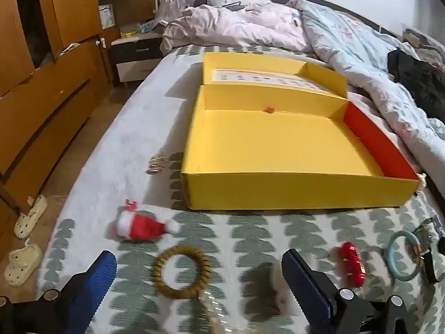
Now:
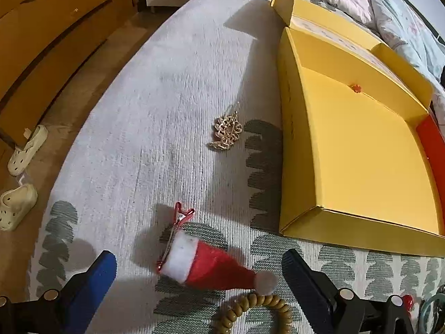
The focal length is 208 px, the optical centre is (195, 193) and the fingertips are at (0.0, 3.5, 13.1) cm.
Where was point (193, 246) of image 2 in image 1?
[130, 214]
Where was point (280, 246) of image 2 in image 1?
[192, 217]
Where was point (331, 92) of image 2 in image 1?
[240, 120]
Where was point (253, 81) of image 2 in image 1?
[178, 130]
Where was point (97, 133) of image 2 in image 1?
[86, 179]
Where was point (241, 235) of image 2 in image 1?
[165, 213]
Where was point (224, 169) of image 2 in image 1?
[156, 182]
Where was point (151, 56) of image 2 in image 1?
[117, 128]
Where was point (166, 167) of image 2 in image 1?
[124, 187]
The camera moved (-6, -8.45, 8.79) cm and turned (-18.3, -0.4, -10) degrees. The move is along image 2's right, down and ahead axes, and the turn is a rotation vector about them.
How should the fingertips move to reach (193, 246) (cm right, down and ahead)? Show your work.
Match in image 1: (130, 214)
Lens distortion: small
With the camera's turn undone = (130, 214) rotated by (18.3, 0.4, 10) degrees = (133, 135)
Disparity in y = 135 − 246 = -111 px
Pixels from centre = 135 − 193 = -58 px
Depth = (focal length × move down − pixels from centre × move ahead) ÷ disparity = (208 × (-8.45) − (-58) × 8.79) ÷ (-111) = (-1757.6 − (-509.82)) ÷ (-111) = -1247.78 ÷ (-111) = 11.2 cm
Right of the camera = (x − centre x) × depth ÷ focal length = (193 − 195) × 11.2 ÷ 208 = -0.1 cm
Down from the camera = (y − centre y) × depth ÷ focal length = (246 − 193) × 11.2 ÷ 208 = 2.9 cm
Offset = (right, down, depth) − fingertips = (-0.1, 2.9, 11.2) − (0.0, 3.5, 13.1) = (-0.1, -0.6, -1.9) cm
Between the fingers? yes
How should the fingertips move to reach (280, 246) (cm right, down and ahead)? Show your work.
Match in image 1: (192, 217)
Lens distortion: small
With the camera's turn undone = (192, 217) rotated by (18.3, 0.4, 10) degrees = (195, 149)
Disparity in y = 149 − 246 = -97 px
Pixels from centre = 149 − 193 = -44 px
Depth = (focal length × move down − pixels from centre × move ahead) ÷ disparity = (208 × (-8.45) − (-44) × 8.79) ÷ (-97) = (-1757.6 − (-386.76)) ÷ (-97) = -1370.84 ÷ (-97) = 14.1 cm
Right of the camera ≈ 6.3 cm
Down from the camera ≈ 4.0 cm
Offset = (right, down, depth) − fingertips = (6.3, 4.0, 14.1) − (0.0, 3.5, 13.1) = (6.3, 0.5, 1.0) cm
Between the fingers? no
